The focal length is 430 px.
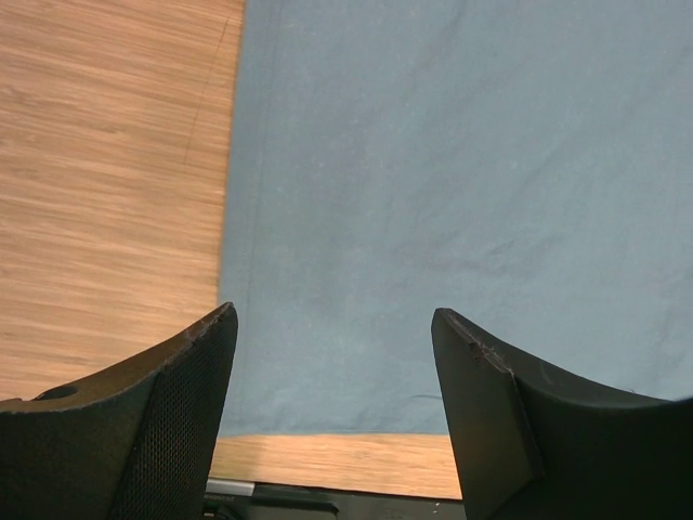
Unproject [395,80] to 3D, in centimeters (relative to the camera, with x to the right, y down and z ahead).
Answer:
(3.5, -13.2, 30.8)

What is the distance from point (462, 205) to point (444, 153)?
0.04m

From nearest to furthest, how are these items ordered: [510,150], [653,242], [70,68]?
1. [70,68]
2. [510,150]
3. [653,242]

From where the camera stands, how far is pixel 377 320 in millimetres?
329

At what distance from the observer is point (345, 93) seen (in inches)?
11.97

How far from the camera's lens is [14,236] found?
28.4 cm

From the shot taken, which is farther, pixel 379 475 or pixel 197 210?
pixel 379 475

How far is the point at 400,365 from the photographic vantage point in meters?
0.34

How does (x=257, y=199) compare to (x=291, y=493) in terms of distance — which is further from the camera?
(x=291, y=493)

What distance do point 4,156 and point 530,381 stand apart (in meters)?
0.34

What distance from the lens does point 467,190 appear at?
0.33 m

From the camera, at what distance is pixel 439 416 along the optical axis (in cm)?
34.7

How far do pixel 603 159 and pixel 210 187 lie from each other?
0.31 m

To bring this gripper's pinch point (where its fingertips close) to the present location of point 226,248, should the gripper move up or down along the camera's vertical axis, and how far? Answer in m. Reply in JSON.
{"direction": "up", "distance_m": 0.028}

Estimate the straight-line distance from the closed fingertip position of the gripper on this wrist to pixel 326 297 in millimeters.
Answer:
172

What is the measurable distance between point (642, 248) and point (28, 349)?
48.1 cm

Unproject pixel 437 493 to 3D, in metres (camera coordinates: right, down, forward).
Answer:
(0.076, 0.195, 0.356)

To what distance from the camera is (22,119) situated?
276mm

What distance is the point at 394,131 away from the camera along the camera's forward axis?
31.3 centimetres

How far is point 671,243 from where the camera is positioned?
35.8 cm

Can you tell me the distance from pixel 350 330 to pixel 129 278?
0.16m

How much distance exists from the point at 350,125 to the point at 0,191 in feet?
0.79

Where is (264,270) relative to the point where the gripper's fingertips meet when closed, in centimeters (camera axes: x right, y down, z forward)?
(-5.7, -1.2, 16.2)

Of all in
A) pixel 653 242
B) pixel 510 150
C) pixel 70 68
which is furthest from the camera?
pixel 653 242

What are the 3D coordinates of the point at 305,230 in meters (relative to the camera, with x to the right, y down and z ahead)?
(-0.030, -0.024, 0.312)

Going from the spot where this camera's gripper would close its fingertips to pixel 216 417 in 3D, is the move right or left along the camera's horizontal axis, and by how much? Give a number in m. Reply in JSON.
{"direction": "left", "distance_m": 0.035}

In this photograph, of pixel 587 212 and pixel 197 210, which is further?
pixel 587 212
